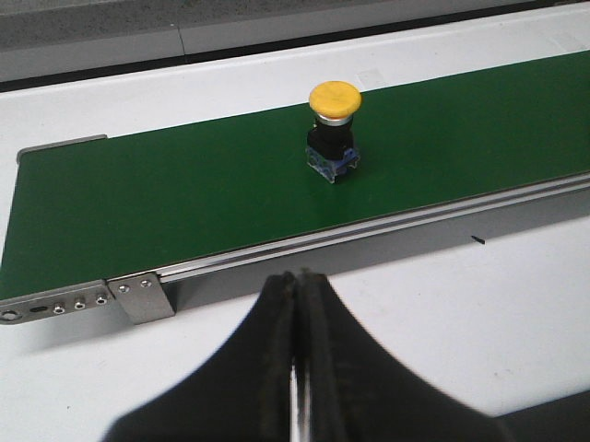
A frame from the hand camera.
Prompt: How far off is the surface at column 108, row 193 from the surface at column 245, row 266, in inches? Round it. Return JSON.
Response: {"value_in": 5}

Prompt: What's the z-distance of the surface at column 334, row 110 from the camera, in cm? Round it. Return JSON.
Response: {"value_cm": 32}

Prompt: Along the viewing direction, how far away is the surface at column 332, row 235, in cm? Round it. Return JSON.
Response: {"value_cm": 35}

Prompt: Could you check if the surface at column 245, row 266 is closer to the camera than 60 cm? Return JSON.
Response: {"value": true}

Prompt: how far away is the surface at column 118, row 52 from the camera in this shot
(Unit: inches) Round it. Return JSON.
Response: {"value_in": 22}

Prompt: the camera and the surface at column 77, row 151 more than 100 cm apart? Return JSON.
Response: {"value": false}

